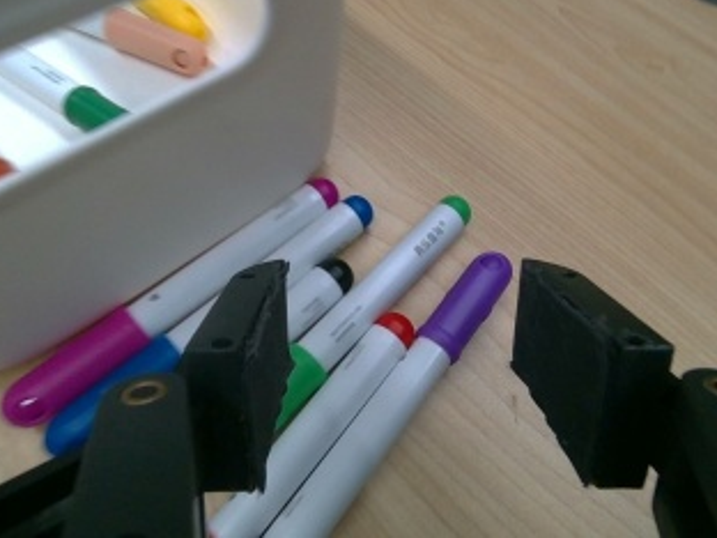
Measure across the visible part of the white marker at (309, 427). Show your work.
Actual size: about 1.4 cm
Edges: (296, 416), (332, 445)
Size in the image = sqrt((332 - 296)^2 + (445 - 416)^2) = 46 px
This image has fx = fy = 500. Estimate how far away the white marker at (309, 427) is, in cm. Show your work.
Distance from the camera = focal length * actual size / size in the image = 500 * 1.4 / 46 = 15.2 cm
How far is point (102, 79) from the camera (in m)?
0.223
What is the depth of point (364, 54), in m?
0.251
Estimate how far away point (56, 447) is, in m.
0.148
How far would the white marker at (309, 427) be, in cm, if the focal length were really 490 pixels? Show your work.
Distance from the camera = focal length * actual size / size in the image = 490 * 1.4 / 46 = 14.9 cm
